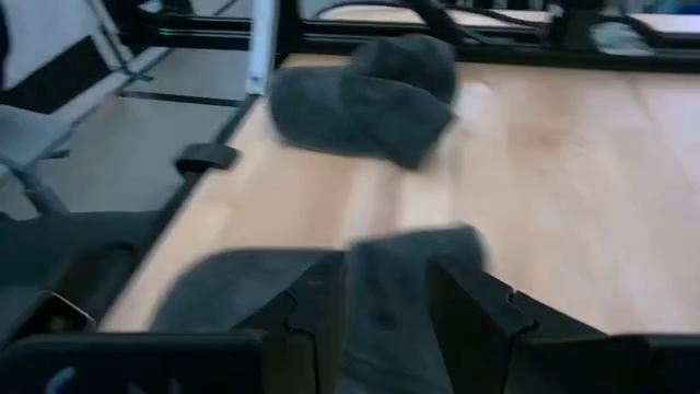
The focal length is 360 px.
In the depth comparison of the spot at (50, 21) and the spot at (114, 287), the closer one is the spot at (114, 287).
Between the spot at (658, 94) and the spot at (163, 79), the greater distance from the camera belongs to the spot at (163, 79).
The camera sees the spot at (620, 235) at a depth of 0.263 metres.
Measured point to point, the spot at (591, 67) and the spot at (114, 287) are 0.535 metres apart.
